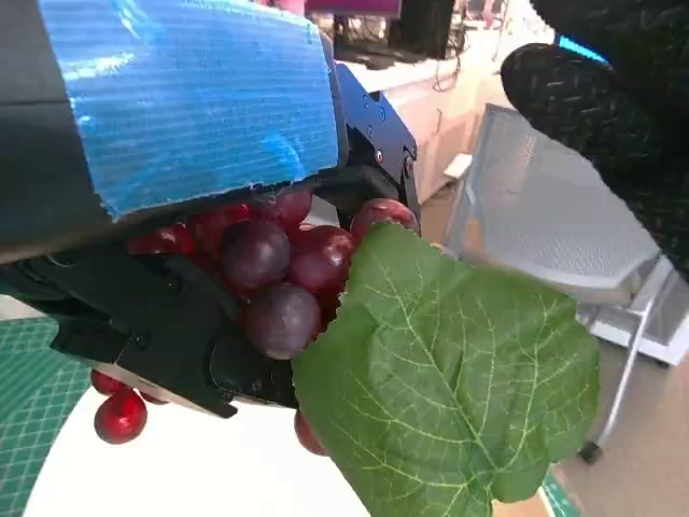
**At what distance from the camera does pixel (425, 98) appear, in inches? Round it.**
67 inches.

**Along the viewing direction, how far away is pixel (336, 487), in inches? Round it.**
10 inches.

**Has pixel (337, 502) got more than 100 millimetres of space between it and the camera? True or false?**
True.

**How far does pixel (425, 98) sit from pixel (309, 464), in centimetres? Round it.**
168 centimetres.

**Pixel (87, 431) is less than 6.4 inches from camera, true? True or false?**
False.

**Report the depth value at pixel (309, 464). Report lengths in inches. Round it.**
10 inches.

